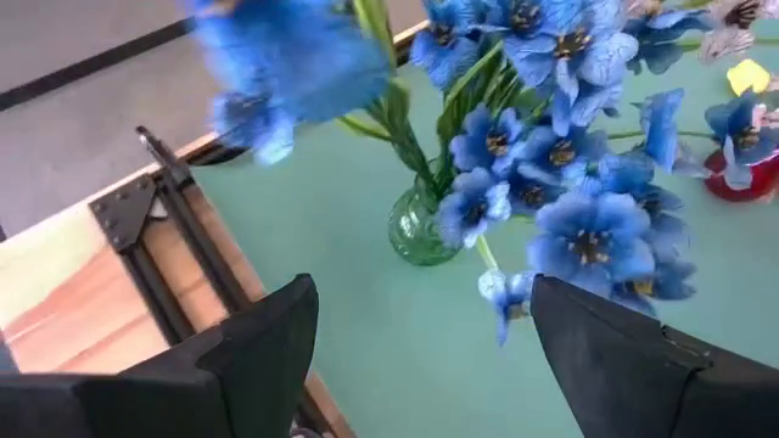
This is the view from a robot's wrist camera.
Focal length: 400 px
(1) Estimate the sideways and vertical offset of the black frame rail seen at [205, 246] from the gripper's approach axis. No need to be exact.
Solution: Move 8in to the left and 4in down.
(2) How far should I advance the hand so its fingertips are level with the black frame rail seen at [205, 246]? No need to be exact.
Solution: Close to 10in.
